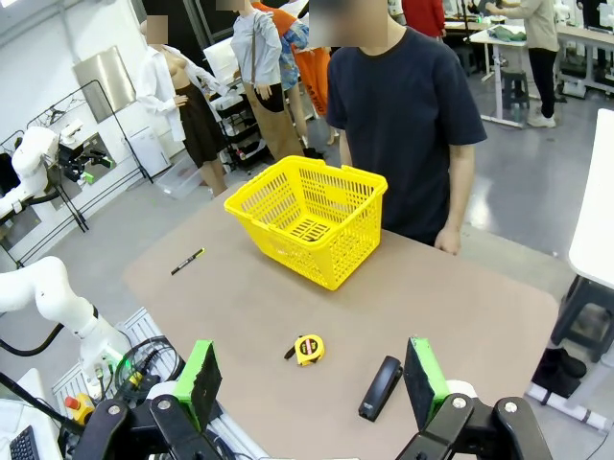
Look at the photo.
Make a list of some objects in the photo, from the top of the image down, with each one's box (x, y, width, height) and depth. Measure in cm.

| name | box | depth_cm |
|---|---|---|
| mannequin | [231, 0, 72, 160] | 193.6 |
| mannequin | [137, 21, 91, 175] | 203.8 |
| white table | [470, 25, 56, 103] | 244.0 |
| black stool | [454, 46, 23, 31] | 393.9 |
| black stool | [501, 68, 29, 42] | 299.3 |
| metal clothes rack | [0, 80, 154, 188] | 312.0 |
| white table | [569, 109, 45, 180] | 66.5 |
| clear plastic box | [156, 155, 46, 45] | 364.2 |
| yellow plastic basket | [224, 156, 164, 134] | 100.4 |
| black stool | [551, 276, 63, 86] | 109.6 |
| yellow tape measure | [284, 334, 41, 32] | 68.2 |
| black stapler | [358, 356, 45, 66] | 56.4 |
| white table | [0, 369, 62, 91] | 74.3 |

